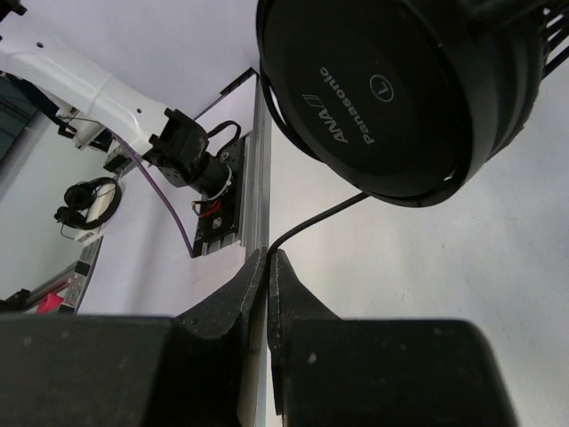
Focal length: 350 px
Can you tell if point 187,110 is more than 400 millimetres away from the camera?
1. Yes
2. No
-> 1. Yes
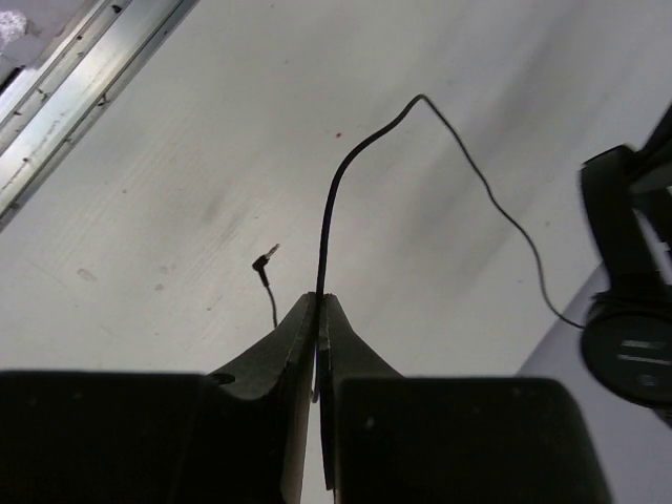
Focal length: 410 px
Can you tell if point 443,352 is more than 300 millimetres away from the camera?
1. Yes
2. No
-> 1. Yes
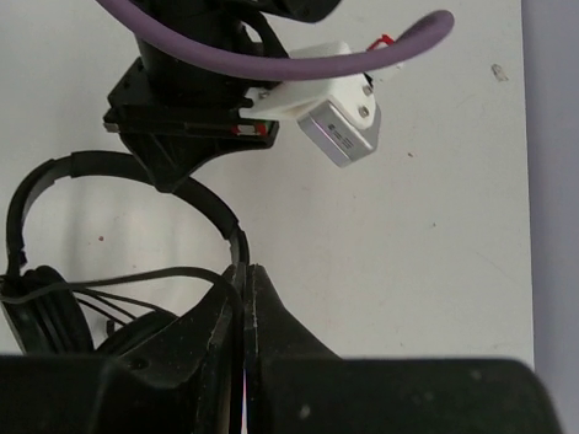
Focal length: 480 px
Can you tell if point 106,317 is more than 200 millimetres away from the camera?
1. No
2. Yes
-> 2. Yes
